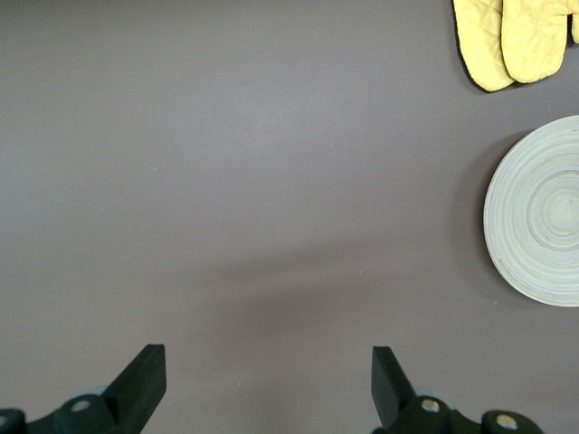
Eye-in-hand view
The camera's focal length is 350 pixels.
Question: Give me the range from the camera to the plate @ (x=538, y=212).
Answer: approx. 55.4cm

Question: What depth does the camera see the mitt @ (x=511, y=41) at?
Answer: approx. 50.9cm

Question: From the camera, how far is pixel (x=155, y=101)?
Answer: approx. 53.5cm

